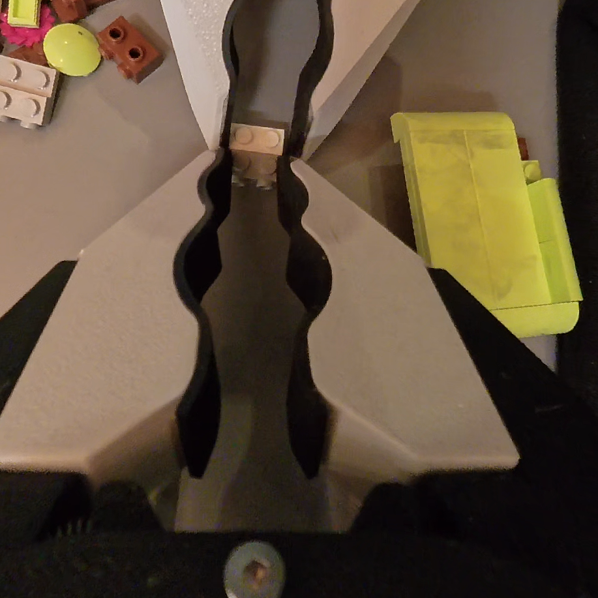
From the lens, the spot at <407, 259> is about 9.9 centimetres away.
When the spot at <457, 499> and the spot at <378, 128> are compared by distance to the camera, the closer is the spot at <457, 499>.
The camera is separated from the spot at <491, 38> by 17.1 centimetres.
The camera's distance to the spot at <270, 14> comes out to 15.5 centimetres.
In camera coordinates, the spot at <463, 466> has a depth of 6.9 centimetres.
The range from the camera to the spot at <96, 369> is 7.6 centimetres.
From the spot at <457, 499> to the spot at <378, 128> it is 12.3 centimetres.
